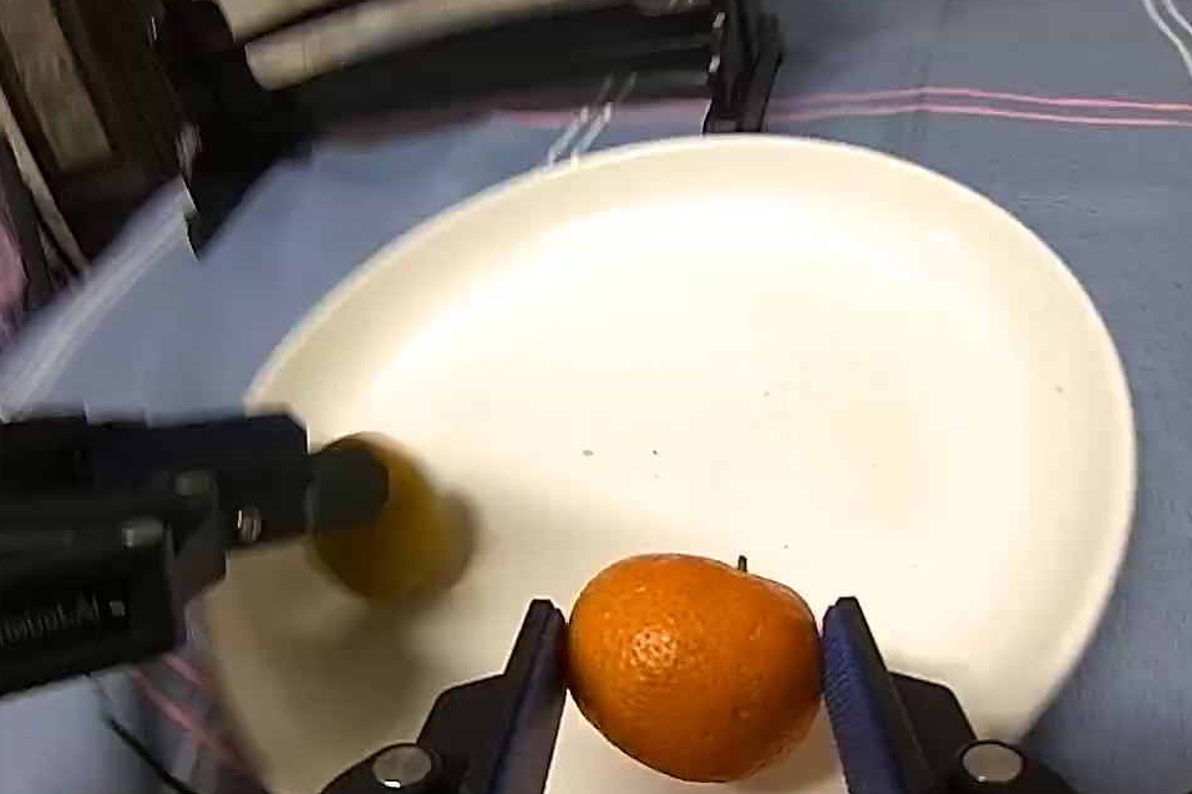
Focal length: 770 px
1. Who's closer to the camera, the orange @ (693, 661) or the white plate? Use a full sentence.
Measured from the camera, the closer of the orange @ (693, 661) and the white plate is the orange.
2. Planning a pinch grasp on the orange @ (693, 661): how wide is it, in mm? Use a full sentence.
A gripper closing on the orange @ (693, 661) needs an opening of about 38 millimetres.
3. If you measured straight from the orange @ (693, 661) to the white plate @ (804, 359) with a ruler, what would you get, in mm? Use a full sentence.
A straight line from the orange @ (693, 661) to the white plate @ (804, 359) would be 131 millimetres long.
